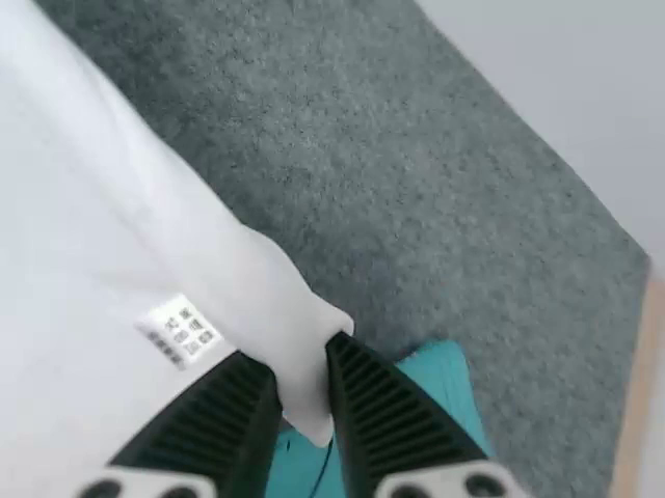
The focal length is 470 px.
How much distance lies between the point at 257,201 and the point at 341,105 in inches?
3.98

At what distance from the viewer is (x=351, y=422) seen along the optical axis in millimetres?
96

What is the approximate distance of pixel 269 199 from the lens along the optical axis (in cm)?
29.4

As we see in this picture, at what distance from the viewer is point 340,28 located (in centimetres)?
34.4

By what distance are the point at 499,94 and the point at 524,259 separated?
0.506 ft

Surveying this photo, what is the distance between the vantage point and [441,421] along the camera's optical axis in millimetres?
92

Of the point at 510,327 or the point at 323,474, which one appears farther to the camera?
the point at 510,327

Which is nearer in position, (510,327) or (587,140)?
(510,327)

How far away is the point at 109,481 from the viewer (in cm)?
7.3

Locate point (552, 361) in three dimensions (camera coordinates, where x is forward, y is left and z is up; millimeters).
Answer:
(423, -188, -101)

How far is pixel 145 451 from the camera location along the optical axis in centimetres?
8.1

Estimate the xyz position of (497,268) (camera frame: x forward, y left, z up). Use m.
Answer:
(0.400, -0.132, -0.016)

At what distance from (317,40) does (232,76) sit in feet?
0.247

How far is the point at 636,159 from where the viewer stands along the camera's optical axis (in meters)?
0.450

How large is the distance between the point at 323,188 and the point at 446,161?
0.124 meters

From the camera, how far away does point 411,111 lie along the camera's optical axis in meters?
0.372

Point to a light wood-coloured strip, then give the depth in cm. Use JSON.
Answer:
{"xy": [639, 416], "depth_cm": 48.7}

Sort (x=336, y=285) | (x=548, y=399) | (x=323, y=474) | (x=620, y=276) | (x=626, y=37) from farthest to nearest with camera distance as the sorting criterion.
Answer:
(x=620, y=276)
(x=548, y=399)
(x=626, y=37)
(x=336, y=285)
(x=323, y=474)
